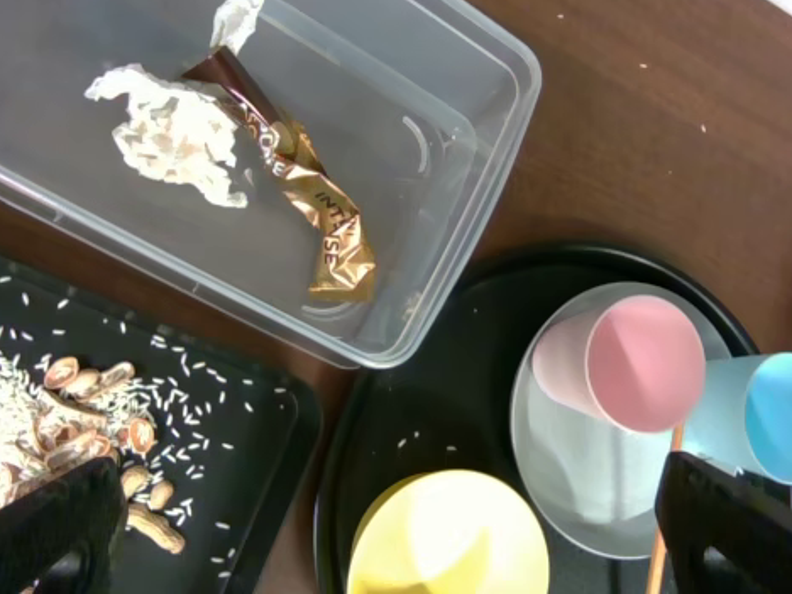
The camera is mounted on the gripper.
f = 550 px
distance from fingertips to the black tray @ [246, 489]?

It's 0.261 metres.

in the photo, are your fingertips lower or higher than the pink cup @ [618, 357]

In the photo, the fingertips appear lower than the pink cup @ [618, 357].

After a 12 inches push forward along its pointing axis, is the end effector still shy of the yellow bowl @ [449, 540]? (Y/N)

N

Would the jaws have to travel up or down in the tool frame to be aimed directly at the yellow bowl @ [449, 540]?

Go down.

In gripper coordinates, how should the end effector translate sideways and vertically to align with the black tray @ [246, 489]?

It's 0.088 metres left and 0.178 metres down in the gripper's frame.

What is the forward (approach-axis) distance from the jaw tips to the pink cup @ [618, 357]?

0.202 metres more.

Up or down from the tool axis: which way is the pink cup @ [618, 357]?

In the tool frame, the vertical direction toward the pink cup @ [618, 357] is down.

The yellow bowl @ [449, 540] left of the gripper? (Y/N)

N

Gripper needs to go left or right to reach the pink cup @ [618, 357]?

Pretty sure it's right.

